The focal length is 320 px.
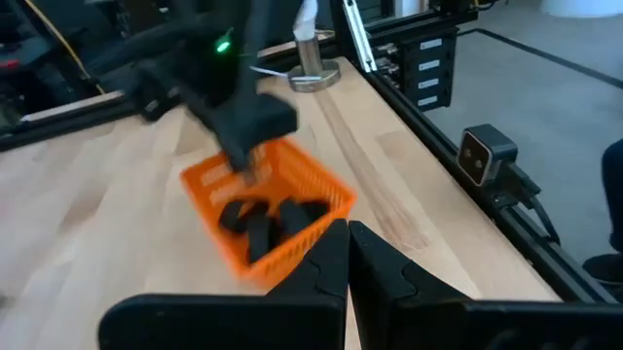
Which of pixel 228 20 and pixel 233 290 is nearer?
pixel 228 20

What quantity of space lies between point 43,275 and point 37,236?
0.08 meters

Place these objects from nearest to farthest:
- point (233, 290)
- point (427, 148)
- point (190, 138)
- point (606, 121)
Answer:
point (233, 290), point (427, 148), point (190, 138), point (606, 121)

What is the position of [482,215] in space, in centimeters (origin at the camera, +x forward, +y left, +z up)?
(30.6, -16.4, -3.7)

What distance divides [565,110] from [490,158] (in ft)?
5.67

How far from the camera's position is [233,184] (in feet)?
1.10

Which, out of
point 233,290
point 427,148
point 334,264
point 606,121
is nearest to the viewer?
point 334,264

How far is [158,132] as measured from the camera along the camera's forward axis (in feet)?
1.87

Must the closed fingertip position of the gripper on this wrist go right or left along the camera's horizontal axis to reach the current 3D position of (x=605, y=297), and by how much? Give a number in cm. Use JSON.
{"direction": "right", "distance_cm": 20.1}

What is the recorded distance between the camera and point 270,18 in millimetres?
202

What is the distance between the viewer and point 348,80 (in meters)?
0.58

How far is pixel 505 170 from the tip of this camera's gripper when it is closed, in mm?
226

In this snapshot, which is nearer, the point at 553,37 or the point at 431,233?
the point at 431,233

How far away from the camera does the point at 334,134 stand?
17.63 inches

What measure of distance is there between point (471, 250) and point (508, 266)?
3.0 centimetres

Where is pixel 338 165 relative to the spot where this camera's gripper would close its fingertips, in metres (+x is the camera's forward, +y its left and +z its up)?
(0.285, -0.020, 0.034)

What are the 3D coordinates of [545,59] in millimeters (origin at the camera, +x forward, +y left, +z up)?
(2008, -1491, 760)

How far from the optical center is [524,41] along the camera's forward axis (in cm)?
215.5

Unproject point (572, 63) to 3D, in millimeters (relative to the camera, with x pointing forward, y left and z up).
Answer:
(1871, -1553, 685)

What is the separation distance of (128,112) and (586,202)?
1455mm

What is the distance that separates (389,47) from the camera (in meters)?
0.63

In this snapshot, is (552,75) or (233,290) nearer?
(233,290)

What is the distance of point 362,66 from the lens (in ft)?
1.77

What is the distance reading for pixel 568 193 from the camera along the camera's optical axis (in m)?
1.16

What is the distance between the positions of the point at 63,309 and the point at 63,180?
0.27 m

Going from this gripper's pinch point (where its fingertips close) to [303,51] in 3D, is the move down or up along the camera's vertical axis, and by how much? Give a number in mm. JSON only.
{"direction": "up", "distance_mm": 226}

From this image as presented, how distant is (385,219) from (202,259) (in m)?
0.20
